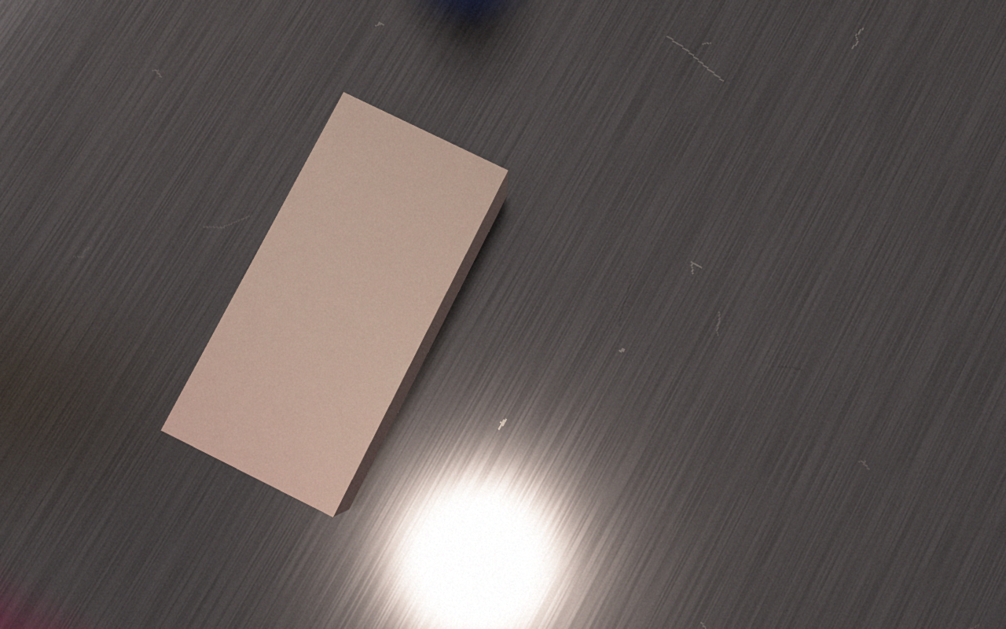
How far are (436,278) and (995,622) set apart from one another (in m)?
0.184

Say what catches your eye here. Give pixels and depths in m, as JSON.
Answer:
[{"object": "block", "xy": [339, 306], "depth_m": 0.234}]

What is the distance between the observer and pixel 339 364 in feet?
0.761

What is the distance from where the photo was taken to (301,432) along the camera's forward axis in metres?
0.229

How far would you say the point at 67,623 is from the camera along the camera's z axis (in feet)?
0.809

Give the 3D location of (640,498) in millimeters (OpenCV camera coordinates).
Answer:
(39, 53, 253)

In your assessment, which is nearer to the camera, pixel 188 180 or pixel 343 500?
pixel 343 500

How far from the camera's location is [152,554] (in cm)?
24.9

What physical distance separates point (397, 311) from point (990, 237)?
178 mm

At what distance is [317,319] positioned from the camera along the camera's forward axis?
0.233m

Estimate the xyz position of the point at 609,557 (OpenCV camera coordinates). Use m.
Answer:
(0.030, 0.069, 0.251)

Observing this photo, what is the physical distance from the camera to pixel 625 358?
25.9 cm

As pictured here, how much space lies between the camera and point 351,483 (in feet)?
0.756

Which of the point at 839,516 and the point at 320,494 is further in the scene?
the point at 839,516

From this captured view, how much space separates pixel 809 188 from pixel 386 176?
4.99 inches

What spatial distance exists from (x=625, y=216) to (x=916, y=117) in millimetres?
95

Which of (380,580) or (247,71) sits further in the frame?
(247,71)

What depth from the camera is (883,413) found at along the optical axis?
257 millimetres
